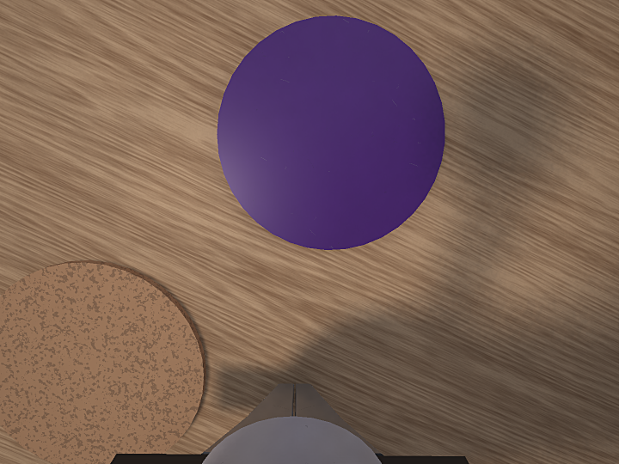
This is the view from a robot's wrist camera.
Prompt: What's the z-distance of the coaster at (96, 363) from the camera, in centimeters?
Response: I'd estimate 16.4 cm.

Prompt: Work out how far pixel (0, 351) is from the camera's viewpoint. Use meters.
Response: About 0.163 m.

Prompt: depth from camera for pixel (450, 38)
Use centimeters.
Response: It's about 14.8 cm away.

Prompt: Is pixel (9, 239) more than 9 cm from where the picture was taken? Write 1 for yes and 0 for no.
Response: 1

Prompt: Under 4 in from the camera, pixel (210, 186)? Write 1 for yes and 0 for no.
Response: 0

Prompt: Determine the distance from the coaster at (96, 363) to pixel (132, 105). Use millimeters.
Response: That's roughly 109 mm.

